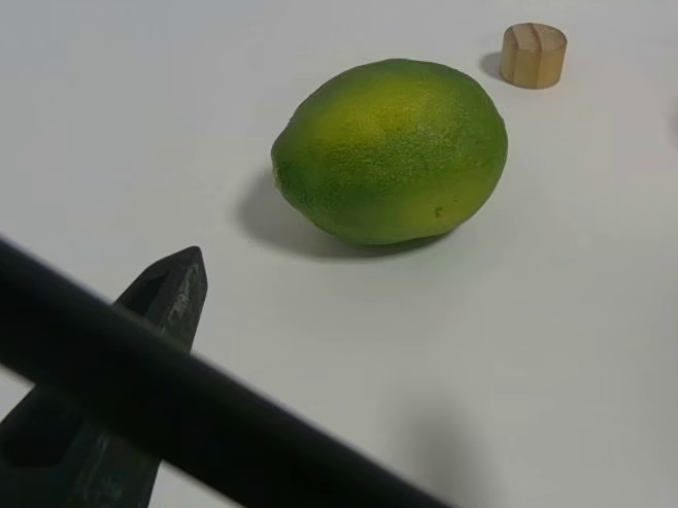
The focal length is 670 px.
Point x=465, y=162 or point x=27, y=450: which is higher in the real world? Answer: point x=27, y=450
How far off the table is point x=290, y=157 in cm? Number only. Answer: 4.1
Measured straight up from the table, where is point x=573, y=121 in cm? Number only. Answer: 0.0
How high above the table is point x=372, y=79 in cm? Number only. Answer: 6.0
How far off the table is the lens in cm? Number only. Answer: 17.3
